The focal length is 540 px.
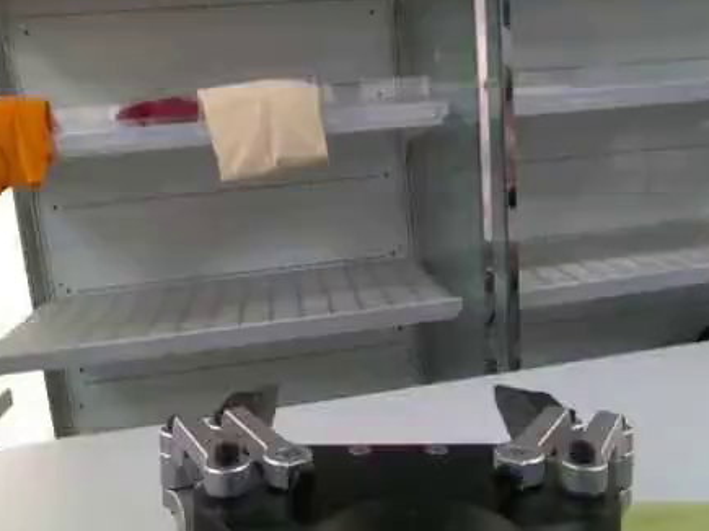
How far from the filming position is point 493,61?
0.848m

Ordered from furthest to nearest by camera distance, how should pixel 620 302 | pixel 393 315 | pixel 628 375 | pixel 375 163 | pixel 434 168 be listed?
pixel 620 302 > pixel 375 163 > pixel 434 168 > pixel 393 315 > pixel 628 375

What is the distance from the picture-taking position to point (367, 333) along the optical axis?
135.9 cm

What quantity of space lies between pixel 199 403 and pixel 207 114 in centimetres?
74.8

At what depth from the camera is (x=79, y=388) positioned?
4.237 ft

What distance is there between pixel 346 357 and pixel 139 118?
0.733 metres

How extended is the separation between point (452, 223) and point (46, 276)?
3.120ft

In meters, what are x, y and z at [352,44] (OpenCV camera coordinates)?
(-0.004, -0.540, 1.312)

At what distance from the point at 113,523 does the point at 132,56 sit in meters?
1.144

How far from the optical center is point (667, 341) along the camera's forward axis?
1504 mm

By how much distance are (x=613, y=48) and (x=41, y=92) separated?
4.625ft

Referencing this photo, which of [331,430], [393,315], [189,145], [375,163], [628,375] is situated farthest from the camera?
[375,163]

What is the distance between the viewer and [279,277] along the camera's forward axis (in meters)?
1.278

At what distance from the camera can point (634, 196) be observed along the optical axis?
1441 mm

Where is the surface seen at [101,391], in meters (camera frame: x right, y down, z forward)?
(-0.613, 0.306, 1.301)

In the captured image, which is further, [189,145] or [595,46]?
[595,46]

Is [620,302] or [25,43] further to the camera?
[620,302]

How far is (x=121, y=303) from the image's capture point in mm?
1176

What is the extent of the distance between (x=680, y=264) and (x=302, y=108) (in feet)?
2.764

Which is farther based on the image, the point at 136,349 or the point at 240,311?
the point at 240,311

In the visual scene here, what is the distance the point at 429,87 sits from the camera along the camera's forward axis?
105.7 centimetres

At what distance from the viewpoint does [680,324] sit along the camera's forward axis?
150.5cm

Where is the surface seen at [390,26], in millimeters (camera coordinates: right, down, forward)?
(88, -586, 1316)
